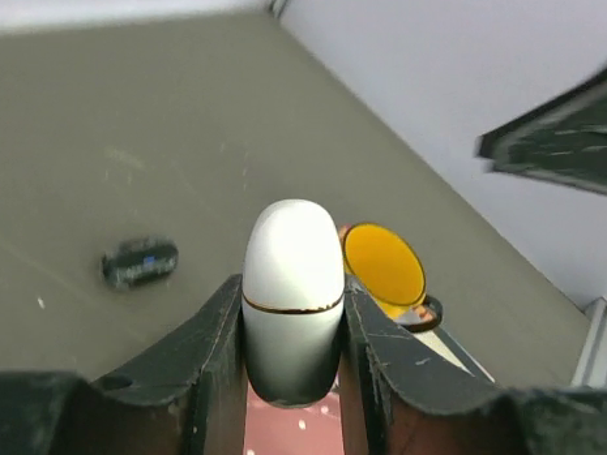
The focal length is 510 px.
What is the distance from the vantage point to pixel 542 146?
0.203 meters

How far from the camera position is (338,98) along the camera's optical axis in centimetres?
79.5

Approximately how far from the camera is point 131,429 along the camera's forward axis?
4.4 centimetres

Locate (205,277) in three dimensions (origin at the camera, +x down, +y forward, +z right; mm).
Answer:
(45, 465, -90)

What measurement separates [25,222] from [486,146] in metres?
0.358

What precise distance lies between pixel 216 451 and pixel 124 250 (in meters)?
0.362

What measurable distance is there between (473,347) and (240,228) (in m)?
0.295

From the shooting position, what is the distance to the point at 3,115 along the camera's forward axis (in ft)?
1.531

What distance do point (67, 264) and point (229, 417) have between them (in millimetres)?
364

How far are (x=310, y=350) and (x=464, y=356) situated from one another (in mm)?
481

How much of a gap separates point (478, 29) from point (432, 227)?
30.5cm

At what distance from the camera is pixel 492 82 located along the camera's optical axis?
2.490 feet

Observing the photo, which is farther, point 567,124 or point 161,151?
point 161,151

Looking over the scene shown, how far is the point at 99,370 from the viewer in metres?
0.369

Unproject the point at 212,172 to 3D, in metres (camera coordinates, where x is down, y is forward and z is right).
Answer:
(-0.060, 0.555, -0.100)

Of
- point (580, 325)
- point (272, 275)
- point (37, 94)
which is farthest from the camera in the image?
point (580, 325)

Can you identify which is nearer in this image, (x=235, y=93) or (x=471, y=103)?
(x=235, y=93)

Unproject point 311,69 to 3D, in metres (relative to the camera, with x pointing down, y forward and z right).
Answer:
(-0.252, 0.812, 0.012)

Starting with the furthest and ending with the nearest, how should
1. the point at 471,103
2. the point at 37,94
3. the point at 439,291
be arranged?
the point at 471,103, the point at 439,291, the point at 37,94

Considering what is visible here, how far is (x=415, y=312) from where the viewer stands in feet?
1.607

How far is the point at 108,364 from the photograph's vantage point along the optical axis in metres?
0.375

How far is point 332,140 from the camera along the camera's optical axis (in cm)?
71.0
